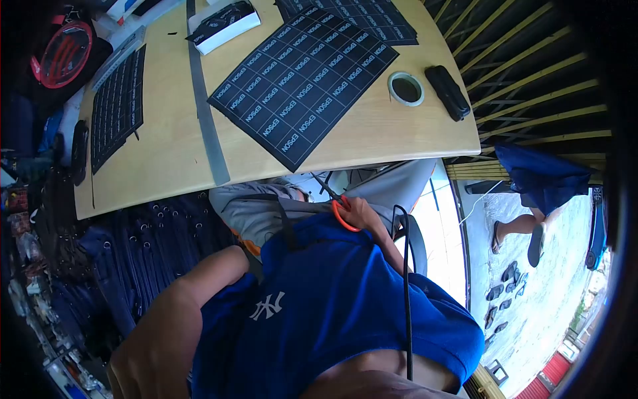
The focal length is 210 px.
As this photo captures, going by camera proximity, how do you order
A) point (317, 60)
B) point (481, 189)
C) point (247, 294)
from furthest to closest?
point (481, 189) → point (317, 60) → point (247, 294)

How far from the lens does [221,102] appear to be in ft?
0.990

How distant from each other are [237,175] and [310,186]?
0.723 metres

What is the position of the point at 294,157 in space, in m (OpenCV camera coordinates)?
(-0.019, -0.065, 0.301)

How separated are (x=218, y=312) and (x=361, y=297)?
175 millimetres

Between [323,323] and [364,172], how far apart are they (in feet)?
3.034

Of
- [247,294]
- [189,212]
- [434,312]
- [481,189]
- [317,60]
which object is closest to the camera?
[434,312]

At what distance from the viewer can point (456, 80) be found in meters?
0.254

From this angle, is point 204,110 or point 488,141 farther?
point 488,141

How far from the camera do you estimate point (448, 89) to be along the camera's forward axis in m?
0.249

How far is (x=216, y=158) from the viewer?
0.311 m

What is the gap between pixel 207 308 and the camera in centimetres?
20.9

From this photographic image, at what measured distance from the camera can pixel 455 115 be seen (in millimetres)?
262

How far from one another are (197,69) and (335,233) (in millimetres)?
482

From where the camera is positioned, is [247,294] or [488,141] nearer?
[247,294]

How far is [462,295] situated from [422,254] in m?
1.125

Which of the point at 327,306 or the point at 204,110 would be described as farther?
the point at 204,110

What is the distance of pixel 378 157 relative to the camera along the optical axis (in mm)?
294

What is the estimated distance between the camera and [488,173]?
2.156 ft

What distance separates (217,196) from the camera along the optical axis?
637mm

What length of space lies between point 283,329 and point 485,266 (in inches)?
63.85

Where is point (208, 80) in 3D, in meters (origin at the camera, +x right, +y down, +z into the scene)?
(-0.186, -0.227, 0.301)

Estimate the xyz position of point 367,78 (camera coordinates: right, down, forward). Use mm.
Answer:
(99, -202, 283)
